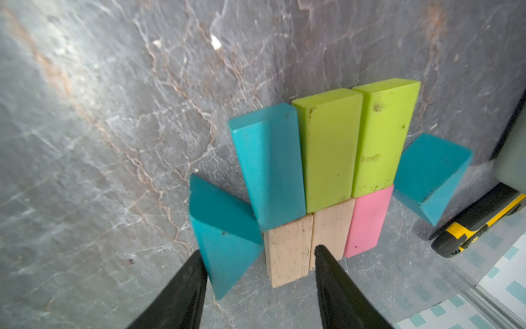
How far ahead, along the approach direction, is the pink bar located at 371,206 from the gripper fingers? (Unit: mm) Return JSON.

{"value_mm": 36}

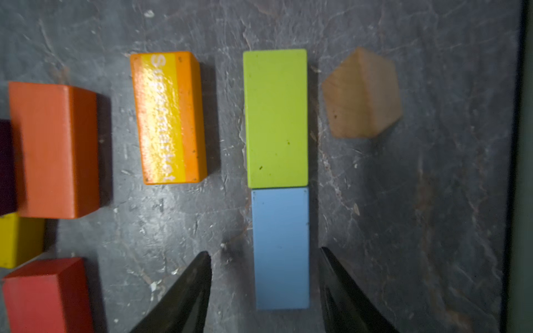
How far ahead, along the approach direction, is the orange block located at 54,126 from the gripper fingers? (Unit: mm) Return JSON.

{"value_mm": 21}

